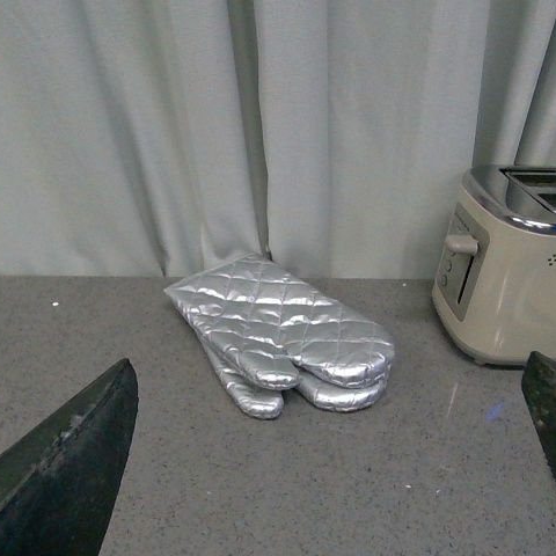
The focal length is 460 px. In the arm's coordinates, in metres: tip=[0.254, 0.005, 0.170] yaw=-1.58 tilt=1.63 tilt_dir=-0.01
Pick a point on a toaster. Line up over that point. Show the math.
Toaster: at (544, 271)
Going straight down, the gripper lands: below the picture
Error right in the picture ≈ 0.245 m
Error up in the picture ≈ 0.315 m
Picture right, in the arm's axes = (cos(yaw), sin(yaw)) = (cos(-1.58), sin(-1.58)) = (-0.009, -1.000)
Picture up, in the arm's axes = (-sin(yaw), cos(yaw)) = (1.000, -0.009)
Move = error right · picture right + error up · picture up = 0.245 · (-0.009, -1.000) + 0.315 · (1.000, -0.009) = (0.313, -0.248) m
Goal = tip + move = (0.254, 0.005) + (0.313, -0.248) = (0.567, -0.243) m
Length of the move = √(0.313² + (-0.248)²) = 0.399 m
Already lined up (within 0.02 m)? 0.399 ≥ 0.02, so no
